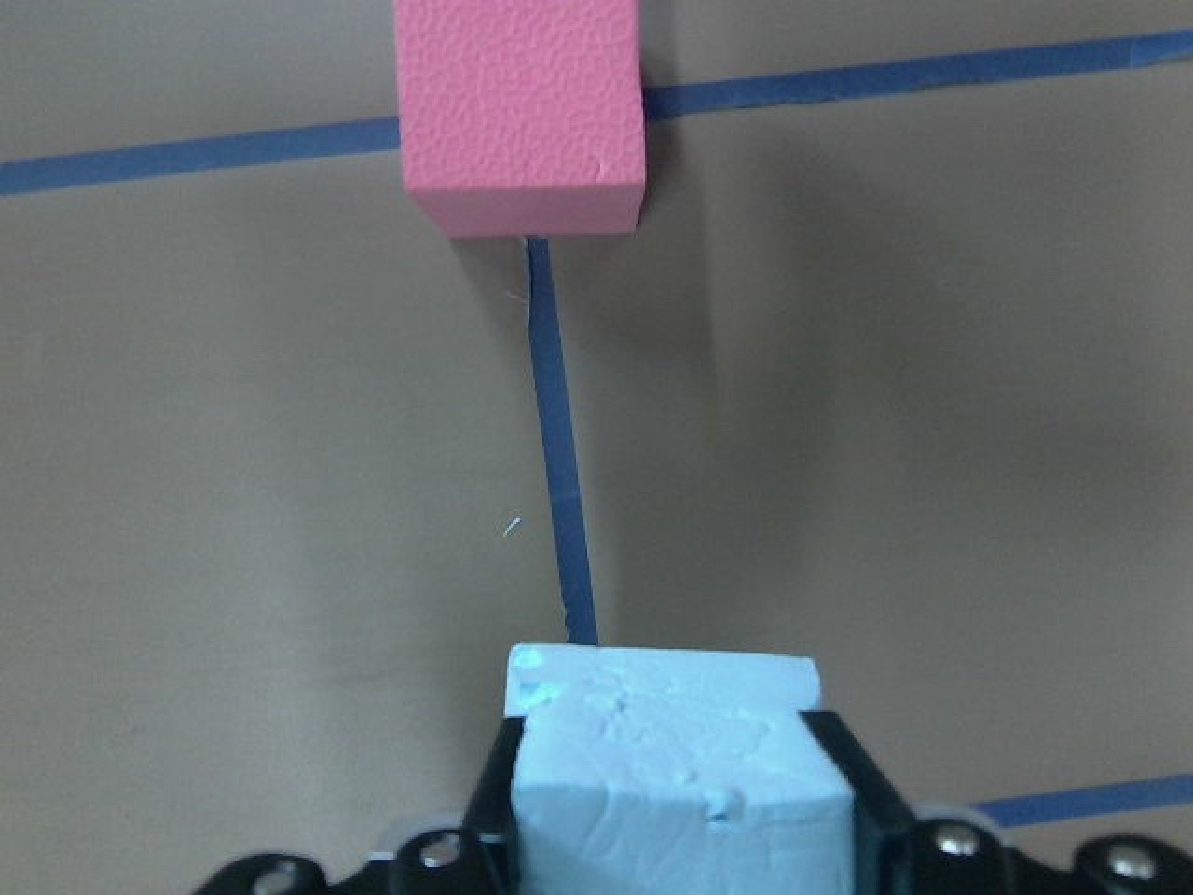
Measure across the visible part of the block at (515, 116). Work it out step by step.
Real size: about 6.4 cm
Edge pixels: (400, 119), (642, 113)
Size in the image = sqrt((642 - 400)^2 + (119 - 113)^2) = 242 px
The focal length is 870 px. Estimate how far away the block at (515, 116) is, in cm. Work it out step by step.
Depth = focal length * real size / size in the image = 870 * 6.4 / 242 = 23.0 cm
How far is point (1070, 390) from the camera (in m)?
0.28
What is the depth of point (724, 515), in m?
0.29
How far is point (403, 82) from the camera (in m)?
0.23
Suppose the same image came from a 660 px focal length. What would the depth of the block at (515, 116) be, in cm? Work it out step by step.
Depth = focal length * real size / size in the image = 660 * 6.4 / 242 = 17.5 cm
